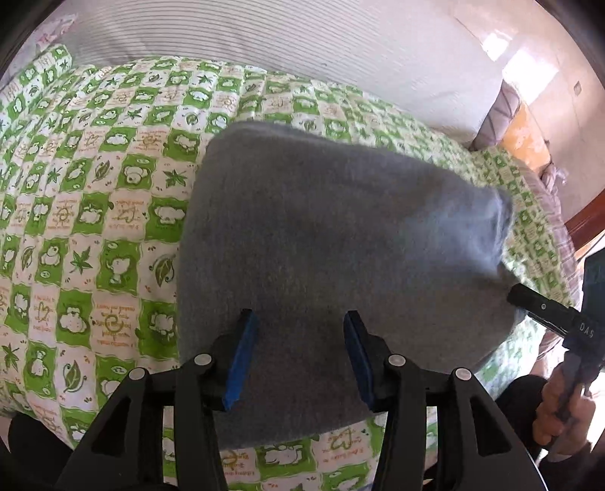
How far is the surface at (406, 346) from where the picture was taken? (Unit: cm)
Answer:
12.8
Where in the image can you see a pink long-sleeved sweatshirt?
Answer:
Not in frame
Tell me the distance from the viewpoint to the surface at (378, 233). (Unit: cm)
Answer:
14.7
